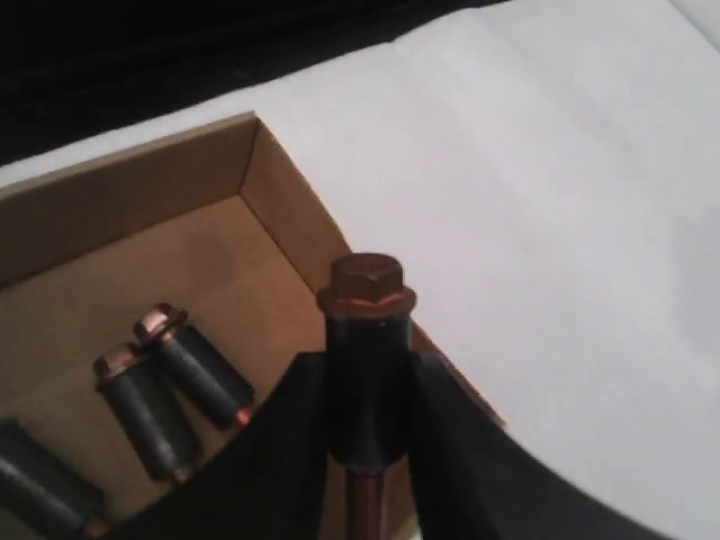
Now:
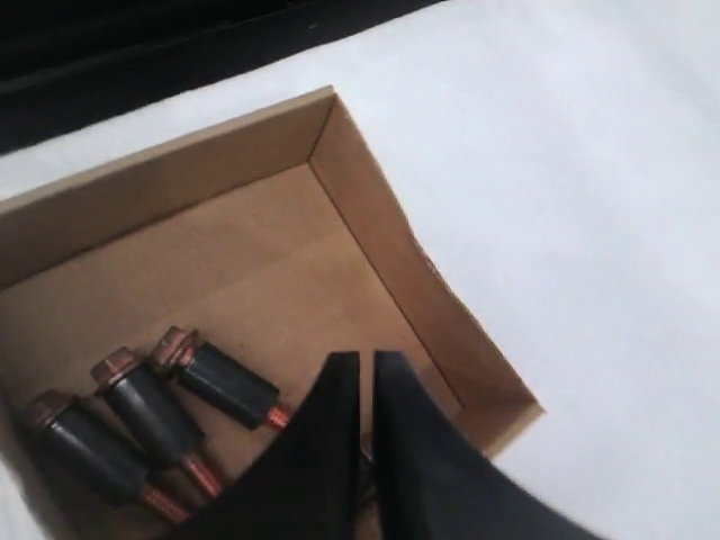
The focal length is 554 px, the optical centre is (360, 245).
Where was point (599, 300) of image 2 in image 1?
[541, 316]
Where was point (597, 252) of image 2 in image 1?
[535, 270]
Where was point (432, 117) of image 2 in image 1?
[363, 150]
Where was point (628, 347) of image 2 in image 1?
[574, 359]
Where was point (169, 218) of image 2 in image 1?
[93, 255]
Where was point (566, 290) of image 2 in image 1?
[508, 308]
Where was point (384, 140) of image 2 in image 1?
[317, 172]
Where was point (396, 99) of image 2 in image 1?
[327, 134]
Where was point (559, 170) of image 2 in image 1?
[490, 195]
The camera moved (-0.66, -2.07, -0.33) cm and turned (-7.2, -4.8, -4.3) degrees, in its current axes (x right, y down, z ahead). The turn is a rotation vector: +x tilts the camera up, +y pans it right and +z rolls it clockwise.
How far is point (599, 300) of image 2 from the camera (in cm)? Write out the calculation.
Match in image 1: (541, 316)
Lens distortion: small
Corrected for the turn = (541, 316) rotated by (7.2, 4.8, 4.3) degrees = (588, 263)
Shift in y = 263 − 300 = -37 px
Pixels from centre = 263 − 245 = 18 px
Depth = (focal length × move down − pixels from centre × move ahead) ÷ shift = (554 × (-2.07) − 18 × (-0.33)) ÷ (-37) = (-1146.78 − (-5.94)) ÷ (-37) = -1140.84 ÷ (-37) = 30.8 cm
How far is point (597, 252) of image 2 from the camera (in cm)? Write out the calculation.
Match in image 1: (535, 270)
Lens distortion: small
Corrected for the turn = (535, 270) rotated by (7.2, 4.8, 4.3) degrees = (588, 215)
Shift in y = 215 − 252 = -37 px
Pixels from centre = 215 − 245 = -30 px
Depth = (focal length × move down − pixels from centre × move ahead) ÷ shift = (554 × (-2.07) − (-30) × (-0.33)) ÷ (-37) = (-1146.78 − 9.9) ÷ (-37) = -1156.68 ÷ (-37) = 31.3 cm
